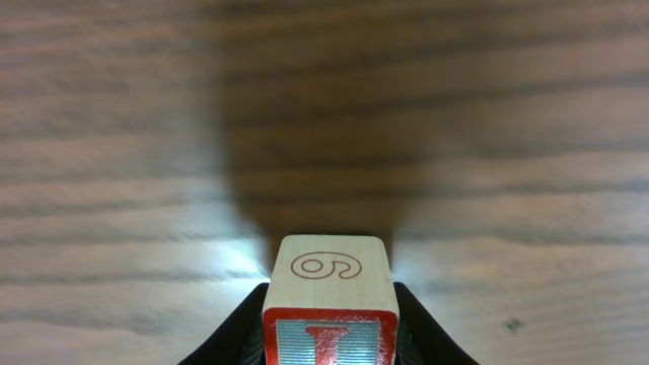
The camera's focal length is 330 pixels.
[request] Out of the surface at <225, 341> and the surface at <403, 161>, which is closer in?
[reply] surface at <225, 341>
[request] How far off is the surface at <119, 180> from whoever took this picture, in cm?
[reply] 9.2
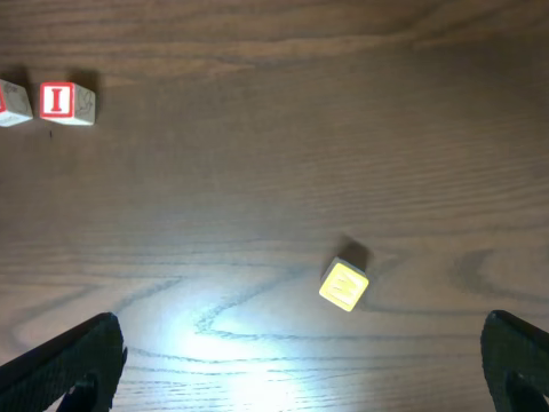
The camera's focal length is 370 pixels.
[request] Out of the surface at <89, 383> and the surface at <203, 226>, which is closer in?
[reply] surface at <89, 383>
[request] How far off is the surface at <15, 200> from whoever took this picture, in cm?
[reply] 35.8
